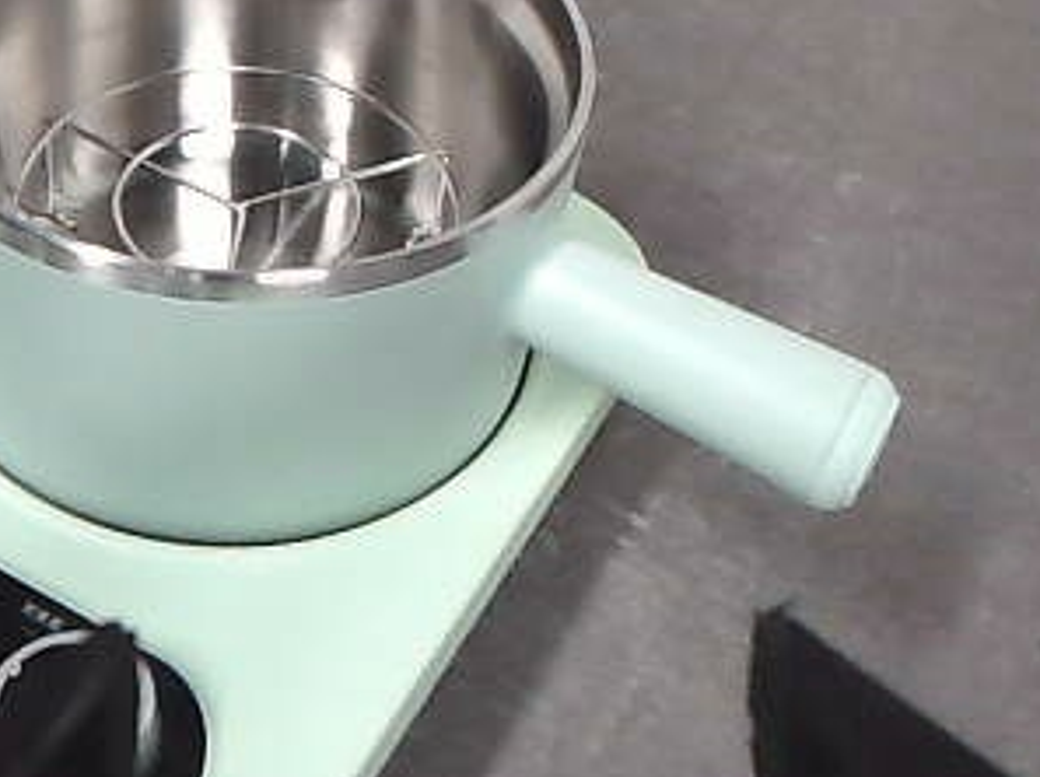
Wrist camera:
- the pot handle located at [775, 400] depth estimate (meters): 0.32
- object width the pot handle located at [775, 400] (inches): 1
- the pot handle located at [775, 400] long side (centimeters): 8
